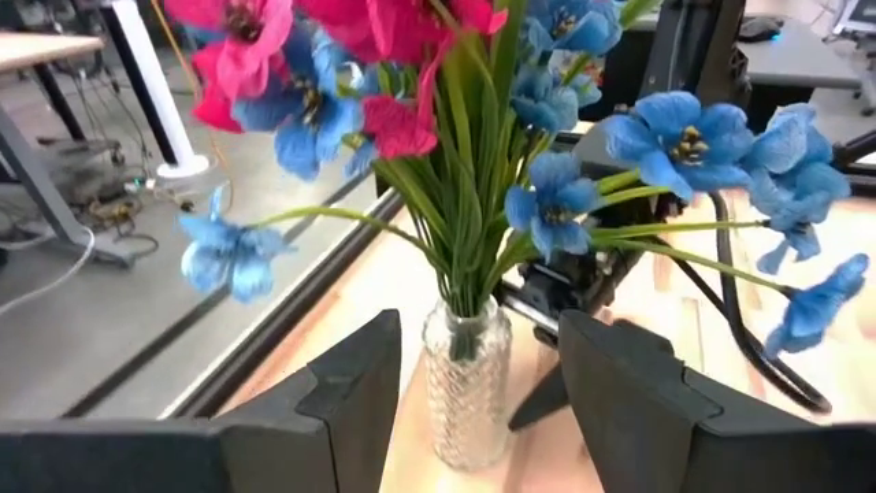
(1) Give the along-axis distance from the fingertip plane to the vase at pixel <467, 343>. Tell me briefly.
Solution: 118 millimeters more.
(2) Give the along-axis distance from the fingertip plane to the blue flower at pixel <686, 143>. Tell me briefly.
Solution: 19 millimeters more.
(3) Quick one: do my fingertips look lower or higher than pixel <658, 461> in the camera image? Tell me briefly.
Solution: The fingertips are higher in the camera image.
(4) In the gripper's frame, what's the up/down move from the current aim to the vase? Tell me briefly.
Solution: Moving 77 millimeters down aligns it.
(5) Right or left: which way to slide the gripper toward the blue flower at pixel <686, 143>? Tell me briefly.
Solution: Right, as far as I can tell.
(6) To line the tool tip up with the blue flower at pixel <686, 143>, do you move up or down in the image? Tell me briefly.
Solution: Move the hand up.
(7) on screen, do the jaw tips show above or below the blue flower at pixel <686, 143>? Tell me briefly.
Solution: In the photo, the jaw tips are below the blue flower at pixel <686, 143>.
